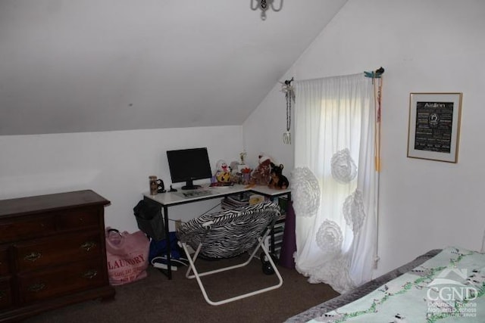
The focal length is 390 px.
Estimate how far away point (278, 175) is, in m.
3.928
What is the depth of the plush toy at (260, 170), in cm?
414.5
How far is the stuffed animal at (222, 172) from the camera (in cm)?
430.1
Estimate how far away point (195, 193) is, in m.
3.793
